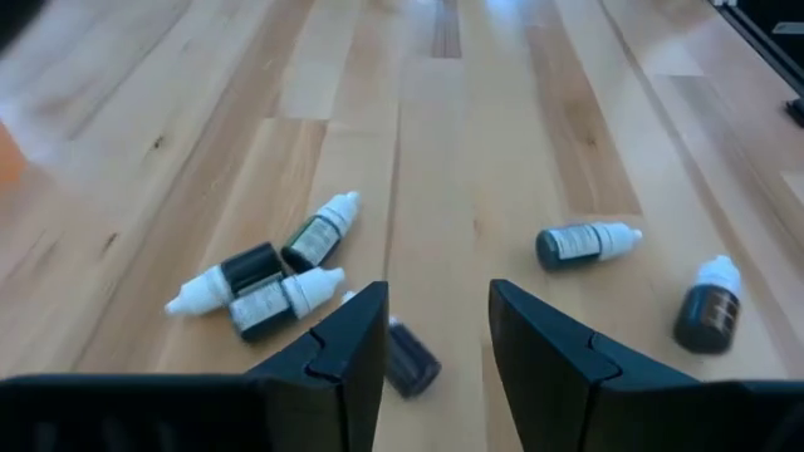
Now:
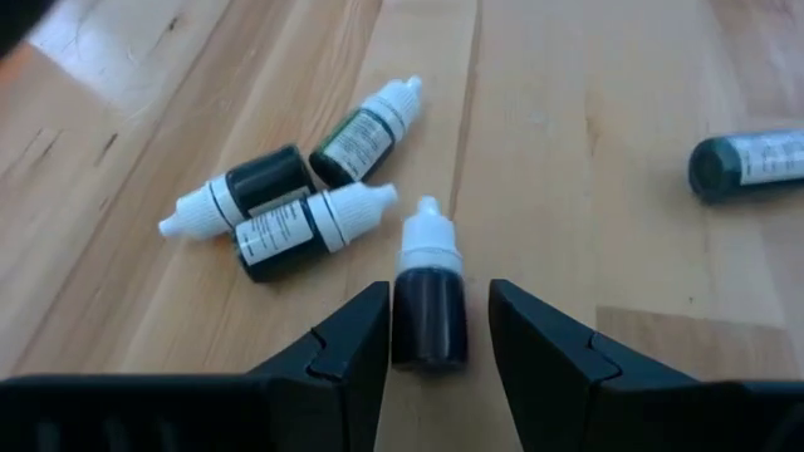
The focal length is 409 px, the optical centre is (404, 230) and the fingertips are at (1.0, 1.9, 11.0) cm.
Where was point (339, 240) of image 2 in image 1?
[306, 309]
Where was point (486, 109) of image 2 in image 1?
[404, 212]
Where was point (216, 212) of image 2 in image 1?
[213, 293]
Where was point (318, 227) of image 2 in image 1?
[292, 300]
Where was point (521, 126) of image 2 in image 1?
[430, 223]
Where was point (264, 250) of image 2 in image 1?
[253, 318]
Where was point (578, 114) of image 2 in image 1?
[468, 216]
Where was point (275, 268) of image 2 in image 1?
[260, 331]
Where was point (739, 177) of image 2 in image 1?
[558, 255]
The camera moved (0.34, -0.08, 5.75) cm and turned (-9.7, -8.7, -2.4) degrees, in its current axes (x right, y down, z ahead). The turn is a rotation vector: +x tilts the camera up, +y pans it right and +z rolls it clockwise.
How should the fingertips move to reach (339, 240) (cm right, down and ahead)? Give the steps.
Same point in image 1: (306, 309)
Lens distortion: small
Corrected for the turn = (306, 309) rotated by (9.7, 8.7, 2.4) degrees = (369, 235)
Parallax in x = 369 - 339 = 30 px
Pixels from centre = 369 - 404 = -35 px
Depth = (focal length × move right - pixels from centre × move ahead) / parallax = (409 × 0.34 - (-35) × 5.75) / 30 = (139.06 - (-201.25)) / 30 = 340.31 / 30 = 11.3 cm
Right of the camera = (x - centre x) × depth / focal length = (339 - 404) × 11.3 / 409 = -1.8 cm
Down from the camera = (y - centre y) × depth / focal length = (240 - 230) × 11.3 / 409 = 0.3 cm
From the fingertips = (right, down, depth) - fingertips = (-1.8, 0.3, 11.3) - (1.0, 1.9, 11.0) = (-2.8, -1.6, 0.3) cm
Between the fingers? maybe
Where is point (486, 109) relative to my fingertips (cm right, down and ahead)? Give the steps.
Same point in image 1: (404, 212)
Lens distortion: small
Corrected for the turn = (404, 212) rotated by (9.7, 8.7, 2.4) degrees = (470, 142)
Parallax in y = 142 - 109 = 33 px
Pixels from centre = 142 - 230 = -88 px
Depth = (focal length × move down - pixels from centre × move ahead) / parallax = (409 × (-0.08) - (-88) × 5.75) / 33 = (-32.72 - (-506)) / 33 = 473.28 / 33 = 14.3 cm
Right of the camera = (x - centre x) × depth / focal length = (486 - 404) × 14.3 / 409 = 2.9 cm
Down from the camera = (y - centre y) × depth / focal length = (109 - 230) × 14.3 / 409 = -4.2 cm
From the fingertips = (right, down, depth) - fingertips = (2.9, -4.2, 14.3) - (1.0, 1.9, 11.0) = (1.9, -6.1, 3.3) cm
Between the fingers? no
